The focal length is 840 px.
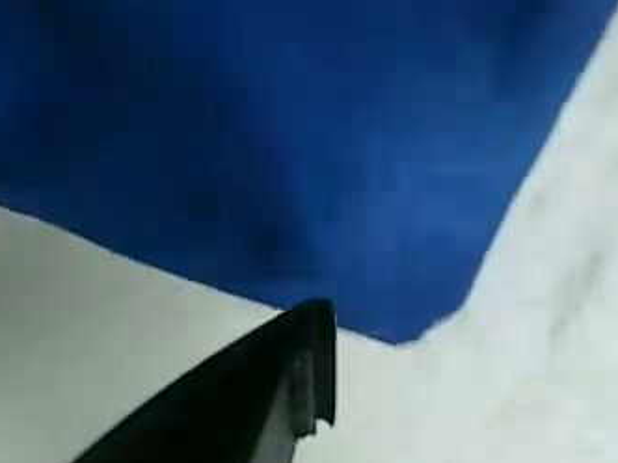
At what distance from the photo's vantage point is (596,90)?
0.156 metres

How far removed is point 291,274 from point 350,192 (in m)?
0.023

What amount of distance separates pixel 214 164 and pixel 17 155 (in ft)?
0.128

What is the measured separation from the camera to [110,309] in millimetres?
190

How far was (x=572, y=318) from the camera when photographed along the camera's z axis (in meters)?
0.180

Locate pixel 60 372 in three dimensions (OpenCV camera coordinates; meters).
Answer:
(-0.057, 0.033, 0.200)

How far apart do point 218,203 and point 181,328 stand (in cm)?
3.4

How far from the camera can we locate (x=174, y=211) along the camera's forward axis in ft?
0.579

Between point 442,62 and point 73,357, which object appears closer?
point 442,62

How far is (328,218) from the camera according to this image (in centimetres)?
17.4

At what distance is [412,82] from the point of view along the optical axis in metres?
0.160

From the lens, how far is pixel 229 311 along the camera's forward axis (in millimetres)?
188

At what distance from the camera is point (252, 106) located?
163 mm

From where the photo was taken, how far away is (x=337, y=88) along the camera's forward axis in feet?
0.528

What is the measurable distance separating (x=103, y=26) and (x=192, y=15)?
0.017m

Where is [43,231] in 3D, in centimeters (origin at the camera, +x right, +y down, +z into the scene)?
(-5.6, 0.0, 18.3)

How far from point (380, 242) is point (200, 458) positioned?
84 millimetres

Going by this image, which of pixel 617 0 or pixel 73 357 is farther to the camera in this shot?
pixel 73 357

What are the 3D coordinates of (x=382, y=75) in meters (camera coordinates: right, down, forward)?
(0.014, -0.030, 0.159)

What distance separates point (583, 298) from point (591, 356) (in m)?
0.016
